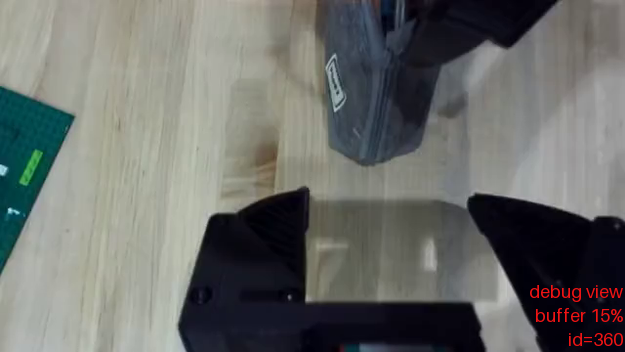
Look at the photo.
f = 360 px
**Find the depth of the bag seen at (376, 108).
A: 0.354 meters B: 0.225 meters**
B

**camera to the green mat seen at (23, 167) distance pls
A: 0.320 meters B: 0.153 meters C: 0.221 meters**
A

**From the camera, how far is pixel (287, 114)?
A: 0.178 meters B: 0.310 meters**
B

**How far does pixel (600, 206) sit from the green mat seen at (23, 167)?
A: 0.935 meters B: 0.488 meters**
B

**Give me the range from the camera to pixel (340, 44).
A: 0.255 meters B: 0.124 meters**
A

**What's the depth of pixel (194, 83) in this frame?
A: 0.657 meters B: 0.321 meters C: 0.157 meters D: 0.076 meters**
B

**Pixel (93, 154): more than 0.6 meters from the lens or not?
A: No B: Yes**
A

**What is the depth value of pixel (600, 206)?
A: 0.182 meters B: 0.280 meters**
B

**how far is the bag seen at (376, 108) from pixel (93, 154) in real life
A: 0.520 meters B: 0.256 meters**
B

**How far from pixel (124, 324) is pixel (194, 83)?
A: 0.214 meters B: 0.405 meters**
A

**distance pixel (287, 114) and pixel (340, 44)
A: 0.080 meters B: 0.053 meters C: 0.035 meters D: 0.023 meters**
A

